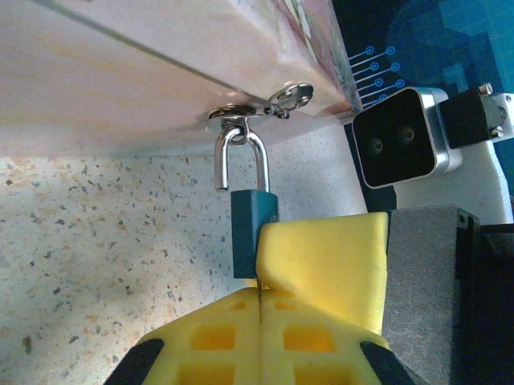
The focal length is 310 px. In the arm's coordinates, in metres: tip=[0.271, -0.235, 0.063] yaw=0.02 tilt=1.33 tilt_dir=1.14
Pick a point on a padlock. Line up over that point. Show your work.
Padlock: at (254, 206)
Going straight down, the gripper lands at: (261, 306)
Gap right in the image ~ -0.018 m
Gap up in the image ~ 0.023 m
Image right, in the arm's axes = (cos(yaw), sin(yaw)) = (cos(0.02), sin(0.02)) = (1.000, 0.020)
Image up, in the arm's axes = (-sin(yaw), cos(yaw)) = (-0.020, 1.000)
Move = gap right * image right + gap up * image up = -0.018 * (1.000, 0.020) + 0.023 * (-0.020, 1.000) = (-0.018, 0.023) m
New position = tip + move = (0.271, -0.235) + (-0.018, 0.023) = (0.253, -0.212) m
Distance to move = sqrt((-0.018)**2 + 0.023**2) = 0.029 m
Already lined up (within 0.02 m)? 0.029 >= 0.02, so no
